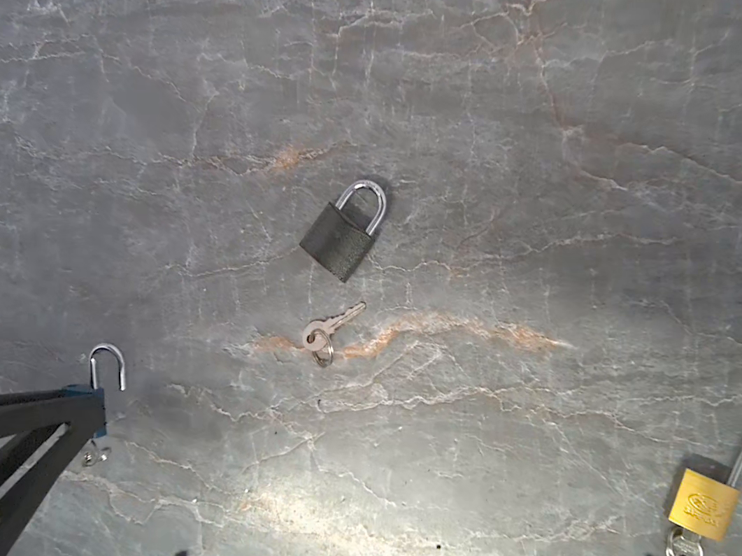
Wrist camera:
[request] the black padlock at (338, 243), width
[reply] 3.2cm
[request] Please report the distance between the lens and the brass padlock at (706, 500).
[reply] It's 21.4cm away.
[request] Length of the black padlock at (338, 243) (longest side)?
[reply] It measures roughly 5.2cm.
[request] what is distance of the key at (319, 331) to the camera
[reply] About 26.1cm.
